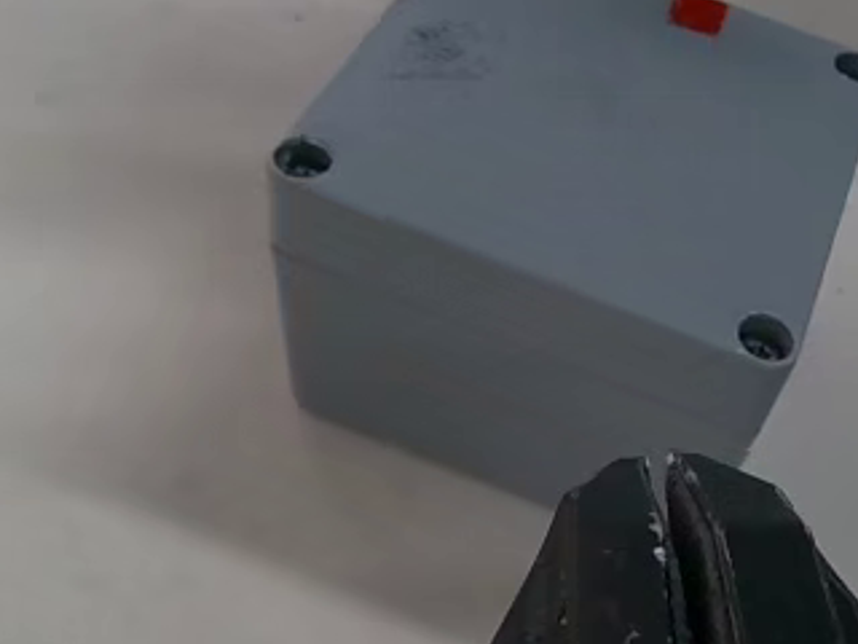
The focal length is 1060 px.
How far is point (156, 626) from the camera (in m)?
0.157
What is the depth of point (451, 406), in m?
0.166
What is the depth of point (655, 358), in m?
0.143
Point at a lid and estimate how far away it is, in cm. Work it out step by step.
Position in the image: (585, 116)
Opposite edges: (363, 41), (838, 218)
Apparent size = sqrt((838 - 363)**2 + (218 - 41)**2) = 507 px
Actual size ~ 7.5 cm
Distance from the camera = focal length * actual size / apparent size = 1060 * 7.5 / 507 = 15.7 cm
